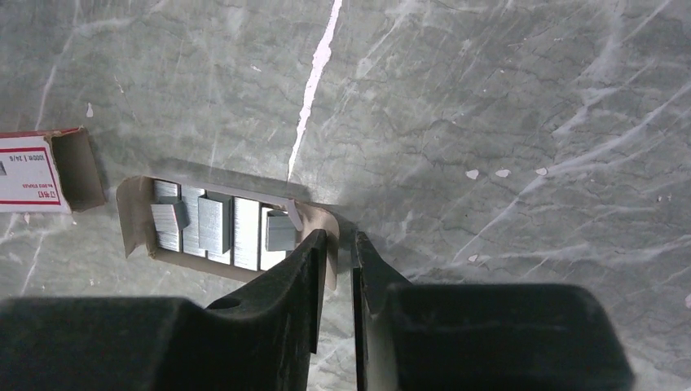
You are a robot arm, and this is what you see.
Distance from camera to point (367, 48): does it exceed 0.05 m? Answer yes or no.
Answer:
yes
Distance from camera to point (241, 162): does it exceed 0.08 m? Answer yes or no.
Answer:
yes
Distance from camera to point (526, 32): does it exceed 0.065 m? Answer yes or no.
Answer:
yes
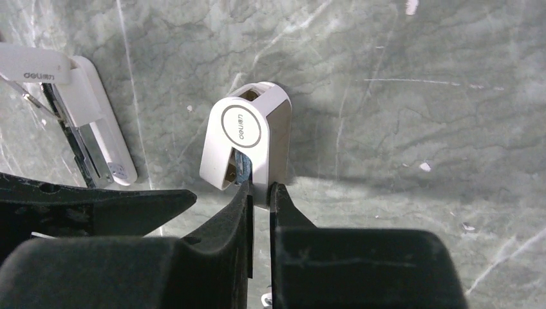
Distance from camera to point (175, 60): does it exceed 0.23 m? Answer yes or no.
Answer:
no
Distance from camera to point (19, 202): does it exceed 0.25 m? Answer yes or no.
Answer:
no
Distance from camera to point (114, 223): does it exceed 0.11 m? Answer yes or no.
Answer:
yes
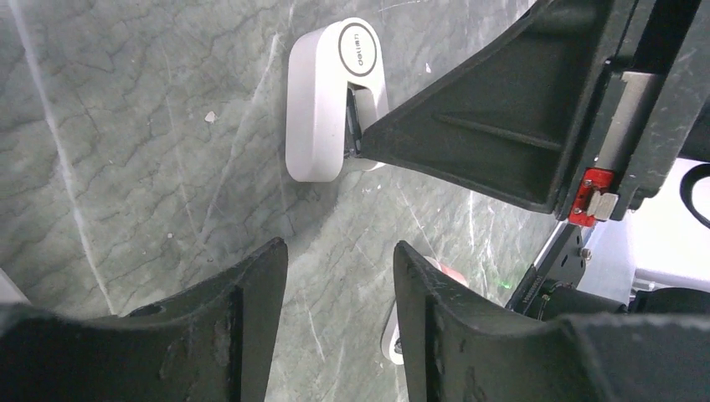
Distance from camera to point (363, 269): does it exceed 0.08 m? Answer yes or no.
Answer:
yes
Distance from camera to point (551, 224): does it exceed 0.8 m? Answer yes or no.
Answer:
no
Distance from camera to point (106, 204): does it exceed 0.07 m? Answer yes or no.
Answer:
yes
